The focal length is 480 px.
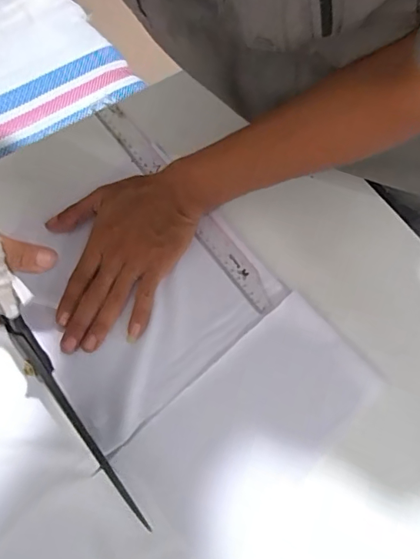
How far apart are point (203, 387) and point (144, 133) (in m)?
0.276

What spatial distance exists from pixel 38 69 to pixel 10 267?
364 mm

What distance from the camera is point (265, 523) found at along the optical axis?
1.426 feet

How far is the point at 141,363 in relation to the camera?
1.470ft

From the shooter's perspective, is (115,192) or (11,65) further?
(11,65)

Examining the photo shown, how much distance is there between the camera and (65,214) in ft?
1.548

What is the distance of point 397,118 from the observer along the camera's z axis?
36.0 centimetres

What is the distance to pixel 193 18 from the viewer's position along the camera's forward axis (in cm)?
34.4

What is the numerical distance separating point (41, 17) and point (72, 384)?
522 millimetres

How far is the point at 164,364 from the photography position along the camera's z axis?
451mm

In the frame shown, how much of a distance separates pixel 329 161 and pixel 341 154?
12mm

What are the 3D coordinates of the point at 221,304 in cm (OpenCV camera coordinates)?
(1.1, 2.1, 47.7)

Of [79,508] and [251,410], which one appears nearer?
[79,508]

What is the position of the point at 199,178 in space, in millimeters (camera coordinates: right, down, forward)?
(-10, -96, 442)

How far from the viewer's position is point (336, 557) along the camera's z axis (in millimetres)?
430

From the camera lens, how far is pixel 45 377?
404mm

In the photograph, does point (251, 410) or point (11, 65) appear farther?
point (11, 65)

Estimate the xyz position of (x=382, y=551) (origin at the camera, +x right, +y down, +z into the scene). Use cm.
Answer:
(13.8, 21.4, 43.2)

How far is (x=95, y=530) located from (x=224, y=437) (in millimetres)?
124

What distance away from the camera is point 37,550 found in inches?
15.67

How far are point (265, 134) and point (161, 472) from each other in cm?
30.0

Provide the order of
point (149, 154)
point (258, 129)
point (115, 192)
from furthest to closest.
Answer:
point (149, 154) → point (115, 192) → point (258, 129)

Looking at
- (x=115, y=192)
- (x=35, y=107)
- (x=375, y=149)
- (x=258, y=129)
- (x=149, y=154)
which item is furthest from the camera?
(x=35, y=107)
